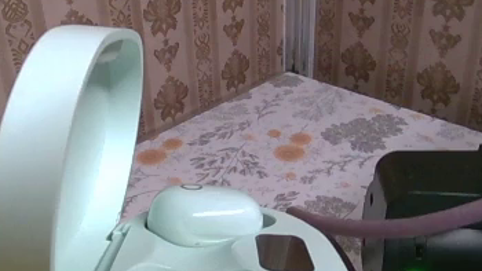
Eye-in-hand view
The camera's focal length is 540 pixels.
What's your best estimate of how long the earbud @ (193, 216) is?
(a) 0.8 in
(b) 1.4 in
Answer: (a) 0.8 in
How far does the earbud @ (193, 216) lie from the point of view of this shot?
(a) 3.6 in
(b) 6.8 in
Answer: (a) 3.6 in
